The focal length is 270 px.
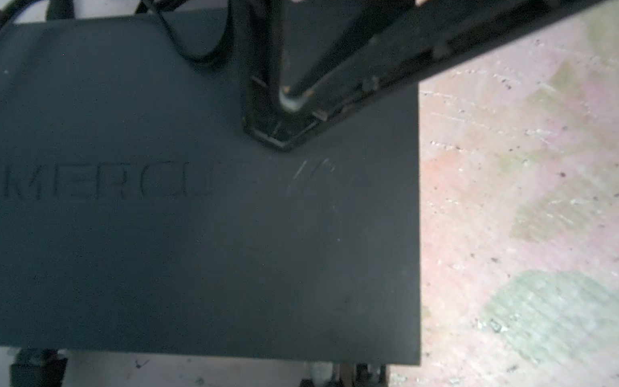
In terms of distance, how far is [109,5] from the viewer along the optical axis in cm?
14.1

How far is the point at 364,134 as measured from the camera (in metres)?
0.084

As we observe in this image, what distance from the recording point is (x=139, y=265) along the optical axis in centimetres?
8.8

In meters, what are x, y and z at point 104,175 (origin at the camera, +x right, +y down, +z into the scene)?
(-0.068, -0.005, 0.095)

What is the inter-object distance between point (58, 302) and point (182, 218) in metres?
0.049

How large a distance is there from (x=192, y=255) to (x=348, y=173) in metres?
0.055

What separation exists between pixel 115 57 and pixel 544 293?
0.562 feet

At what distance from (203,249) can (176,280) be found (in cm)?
1.3

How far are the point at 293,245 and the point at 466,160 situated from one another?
0.246 feet

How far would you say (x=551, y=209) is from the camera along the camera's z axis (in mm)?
97

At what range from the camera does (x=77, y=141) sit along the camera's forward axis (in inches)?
3.86

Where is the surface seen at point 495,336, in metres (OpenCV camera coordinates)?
(0.069, 0.049, 0.091)

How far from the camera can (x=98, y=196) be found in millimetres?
94

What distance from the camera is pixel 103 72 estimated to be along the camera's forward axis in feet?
0.332

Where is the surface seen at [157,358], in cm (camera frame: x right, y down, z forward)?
(-6.0, 6.1, 10.3)

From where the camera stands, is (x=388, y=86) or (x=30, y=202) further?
(x=30, y=202)

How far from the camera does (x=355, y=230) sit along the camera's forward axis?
0.081 metres

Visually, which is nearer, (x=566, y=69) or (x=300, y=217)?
(x=300, y=217)

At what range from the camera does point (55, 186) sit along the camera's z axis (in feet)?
0.315

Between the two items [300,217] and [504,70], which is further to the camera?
[504,70]
